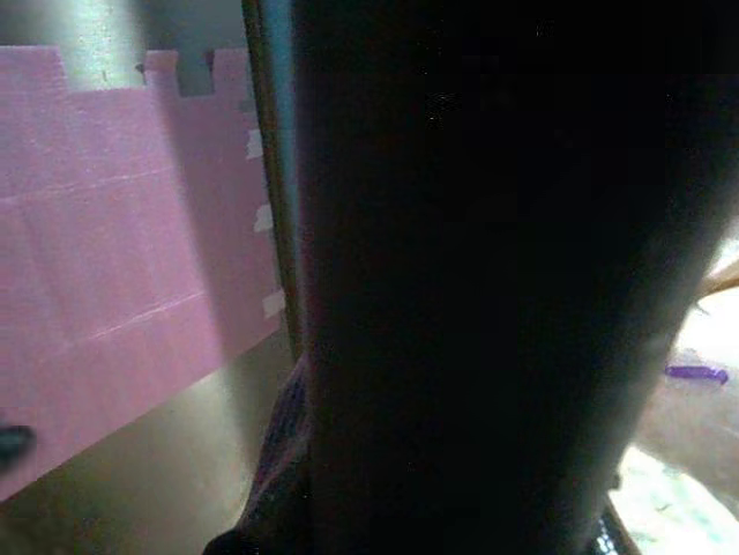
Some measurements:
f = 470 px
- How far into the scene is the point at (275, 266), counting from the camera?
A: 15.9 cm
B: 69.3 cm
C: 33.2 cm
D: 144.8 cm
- B
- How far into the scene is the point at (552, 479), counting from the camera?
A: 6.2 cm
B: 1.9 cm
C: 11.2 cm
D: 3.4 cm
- A
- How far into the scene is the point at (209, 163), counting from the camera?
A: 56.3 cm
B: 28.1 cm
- A
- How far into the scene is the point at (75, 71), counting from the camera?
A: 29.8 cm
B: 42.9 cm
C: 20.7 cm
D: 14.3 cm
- B
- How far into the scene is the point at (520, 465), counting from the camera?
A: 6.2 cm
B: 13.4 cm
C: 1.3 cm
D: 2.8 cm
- A
